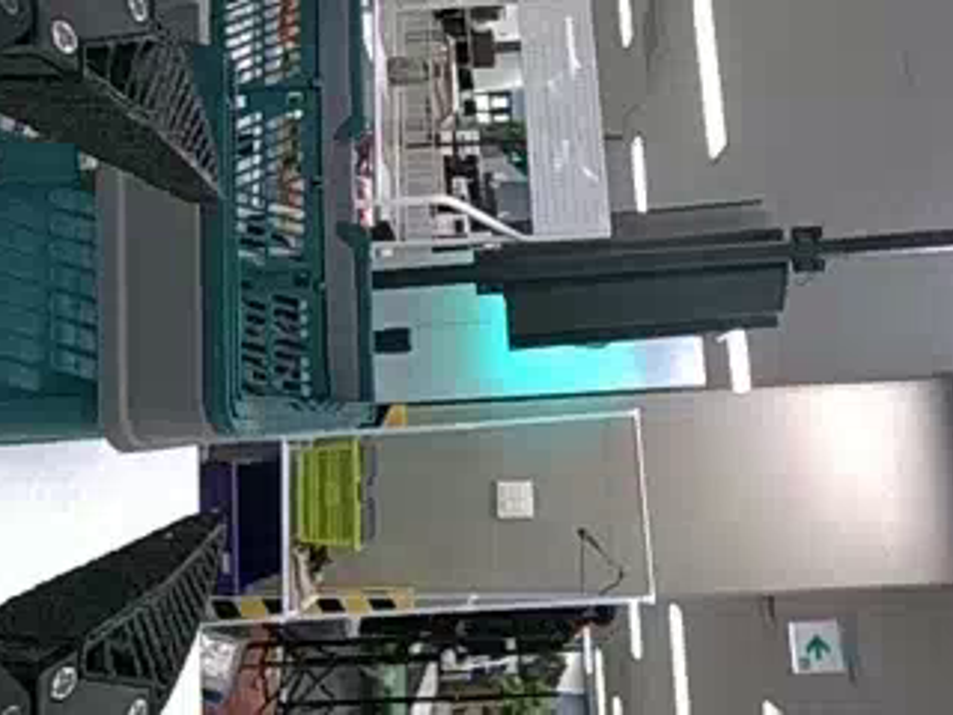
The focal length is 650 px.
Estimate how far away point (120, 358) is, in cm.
28.1
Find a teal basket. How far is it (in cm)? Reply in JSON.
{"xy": [19, 236], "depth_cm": 30.6}
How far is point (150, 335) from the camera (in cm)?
28.4
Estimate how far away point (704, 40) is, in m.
4.502
